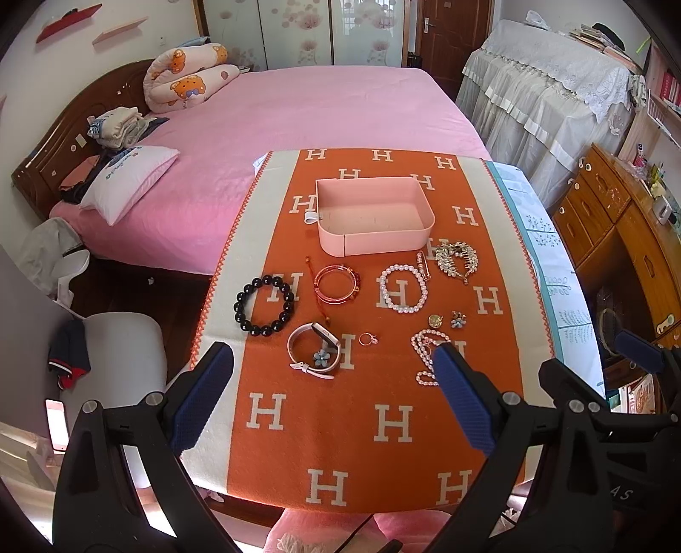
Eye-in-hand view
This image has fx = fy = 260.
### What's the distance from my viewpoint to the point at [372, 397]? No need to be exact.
Close to 28 centimeters.

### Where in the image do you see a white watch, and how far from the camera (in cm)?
[314, 351], 32 centimeters

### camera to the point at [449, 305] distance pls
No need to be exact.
Somewhere near 34 centimeters.

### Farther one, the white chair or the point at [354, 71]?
Farther: the point at [354, 71]

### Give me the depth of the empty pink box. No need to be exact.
Depth: 44 centimeters.

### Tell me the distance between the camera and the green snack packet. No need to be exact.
I don't see the green snack packet anywhere in the frame.

